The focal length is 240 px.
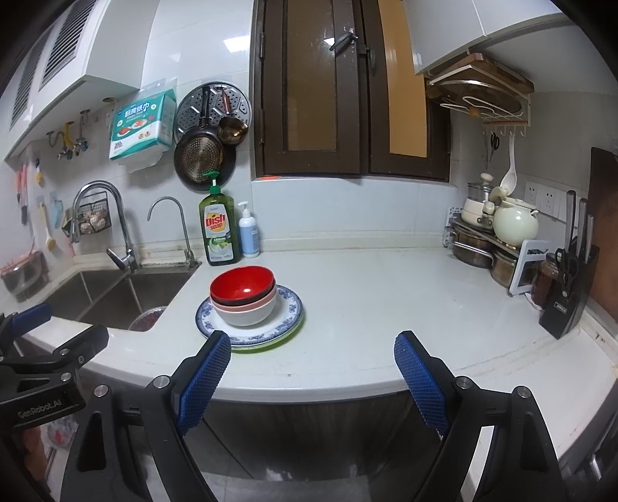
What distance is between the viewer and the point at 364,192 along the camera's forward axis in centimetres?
73.5

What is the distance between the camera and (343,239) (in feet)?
2.57

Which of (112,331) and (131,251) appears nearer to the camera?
(112,331)

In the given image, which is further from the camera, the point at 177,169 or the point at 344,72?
the point at 177,169

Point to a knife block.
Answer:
(568,286)

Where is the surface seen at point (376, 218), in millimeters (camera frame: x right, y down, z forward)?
(215, -158, 774)

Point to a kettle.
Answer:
(516, 222)

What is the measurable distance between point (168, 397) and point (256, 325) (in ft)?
1.18

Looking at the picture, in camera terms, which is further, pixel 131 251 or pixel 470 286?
pixel 131 251

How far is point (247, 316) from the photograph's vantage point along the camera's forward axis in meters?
0.37

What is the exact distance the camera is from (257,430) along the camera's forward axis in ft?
1.19

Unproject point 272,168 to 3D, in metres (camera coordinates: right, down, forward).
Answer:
(-0.132, -0.321, 0.738)

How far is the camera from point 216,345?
0.314ft

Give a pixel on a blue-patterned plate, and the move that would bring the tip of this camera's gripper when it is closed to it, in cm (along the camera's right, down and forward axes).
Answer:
(290, 309), offset (-4.4, 4.7, 32.0)

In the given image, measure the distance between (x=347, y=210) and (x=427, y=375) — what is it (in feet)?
2.36

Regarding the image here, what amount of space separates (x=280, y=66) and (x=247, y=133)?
11.10 inches

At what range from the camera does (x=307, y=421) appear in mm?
340

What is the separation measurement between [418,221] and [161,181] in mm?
919

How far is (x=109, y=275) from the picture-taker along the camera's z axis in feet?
2.21

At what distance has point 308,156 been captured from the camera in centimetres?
69.0
